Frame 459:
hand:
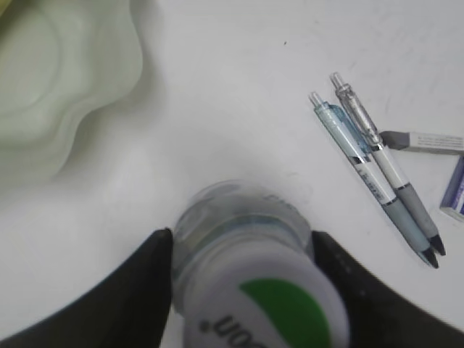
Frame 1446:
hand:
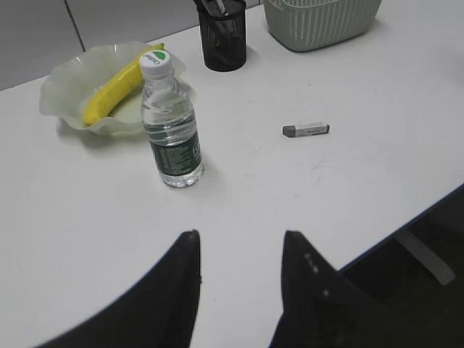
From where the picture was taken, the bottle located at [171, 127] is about 0.38 meters away.
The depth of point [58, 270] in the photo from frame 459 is 0.23 meters.
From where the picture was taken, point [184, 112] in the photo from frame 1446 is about 0.38 meters away.
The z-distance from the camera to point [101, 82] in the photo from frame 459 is 0.24 meters.
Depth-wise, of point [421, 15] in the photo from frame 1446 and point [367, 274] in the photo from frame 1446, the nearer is point [421, 15] in the photo from frame 1446.
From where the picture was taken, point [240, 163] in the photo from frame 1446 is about 0.48 meters away.
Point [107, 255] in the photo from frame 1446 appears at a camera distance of 0.39 meters.
